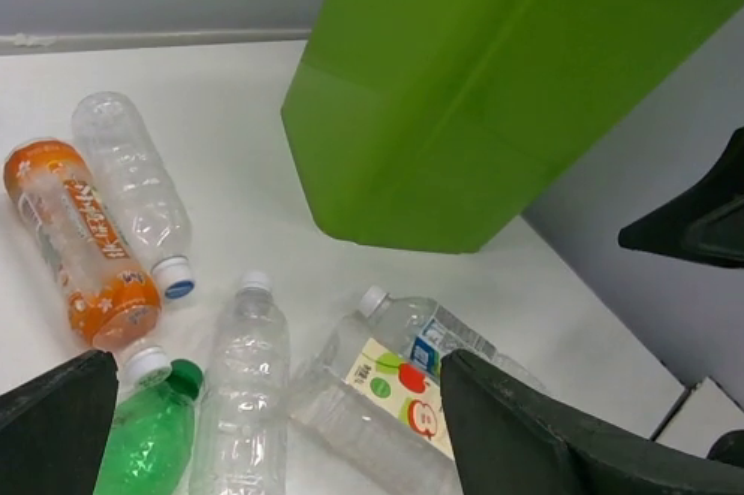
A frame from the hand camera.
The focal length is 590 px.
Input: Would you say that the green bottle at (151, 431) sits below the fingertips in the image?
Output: Yes.
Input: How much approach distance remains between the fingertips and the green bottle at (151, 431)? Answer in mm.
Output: 83 mm.
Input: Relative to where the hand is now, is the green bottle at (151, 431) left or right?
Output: Left.
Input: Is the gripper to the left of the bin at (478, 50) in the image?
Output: Yes.
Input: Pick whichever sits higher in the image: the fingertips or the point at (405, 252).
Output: The point at (405, 252).
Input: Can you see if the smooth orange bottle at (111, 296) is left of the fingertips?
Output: Yes.
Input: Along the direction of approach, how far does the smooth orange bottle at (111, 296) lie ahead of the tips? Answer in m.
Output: 0.176 m.
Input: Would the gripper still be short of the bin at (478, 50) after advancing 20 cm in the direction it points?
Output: Yes.
